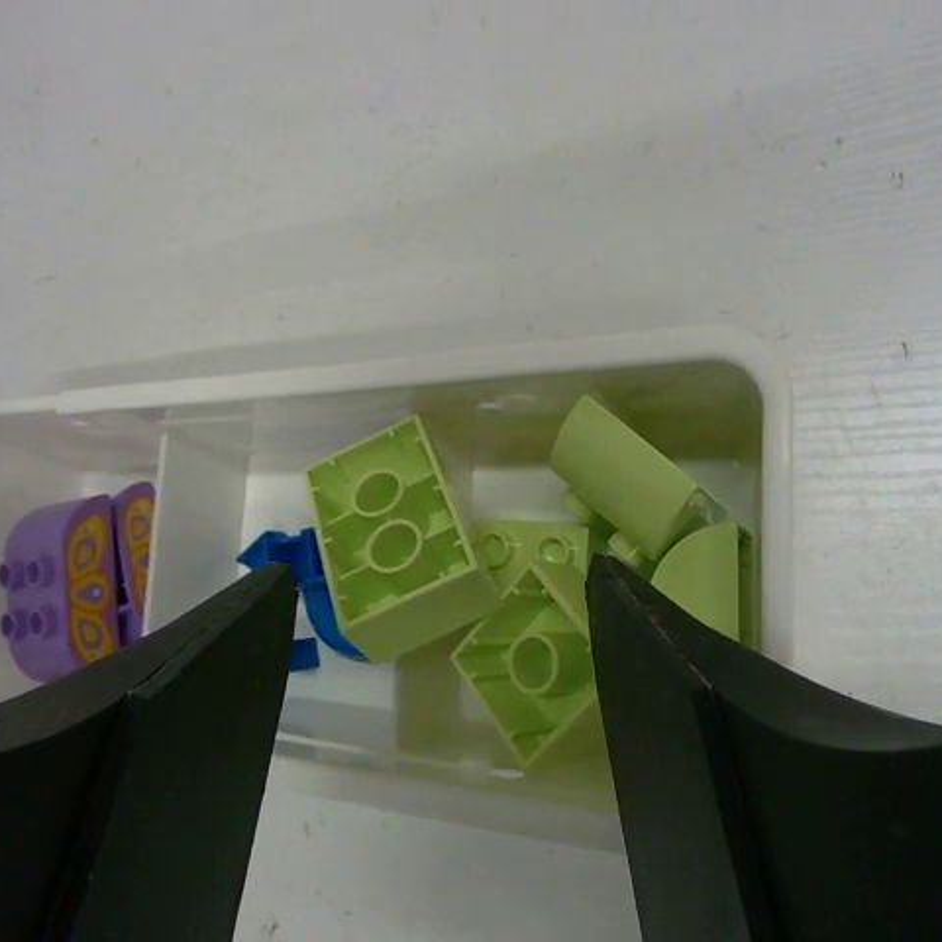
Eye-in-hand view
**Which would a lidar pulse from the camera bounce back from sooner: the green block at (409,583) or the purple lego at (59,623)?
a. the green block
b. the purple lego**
a

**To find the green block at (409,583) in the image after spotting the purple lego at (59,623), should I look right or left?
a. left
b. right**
b

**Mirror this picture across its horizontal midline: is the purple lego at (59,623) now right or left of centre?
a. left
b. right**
a

